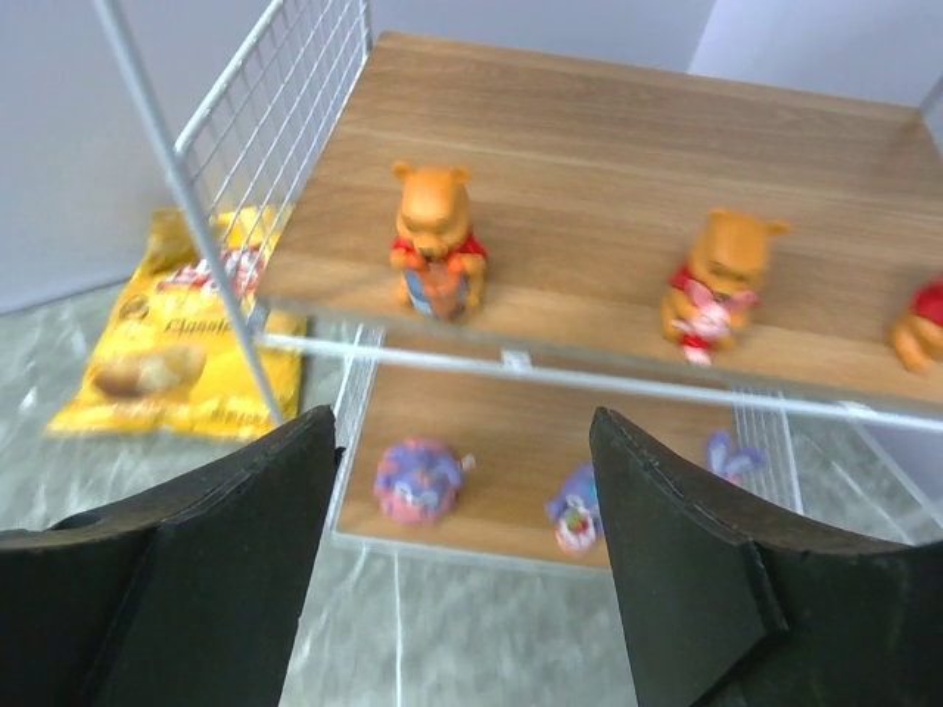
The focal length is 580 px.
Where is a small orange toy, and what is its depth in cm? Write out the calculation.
Location: (439, 258)
Edges: (437, 317), (442, 168)
Apparent size = √((442 - 437)² + (317 - 168)²) = 149 px
Physical size ≈ 4.9 cm
Distance = focal length × physical size / apparent size = 580 × 4.9 / 149 = 19.1 cm
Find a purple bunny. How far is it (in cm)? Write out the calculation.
Location: (728, 463)
Edges: (707, 445), (754, 471)
Apparent size = √((754 - 707)² + (471 - 445)²) = 54 px
Physical size ≈ 3.6 cm
Distance = focal length × physical size / apparent size = 580 × 3.6 / 54 = 38.7 cm
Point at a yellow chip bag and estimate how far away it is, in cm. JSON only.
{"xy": [168, 368], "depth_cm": 43.4}
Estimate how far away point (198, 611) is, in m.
0.078
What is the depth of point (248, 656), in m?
0.094
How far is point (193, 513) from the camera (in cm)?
8.0
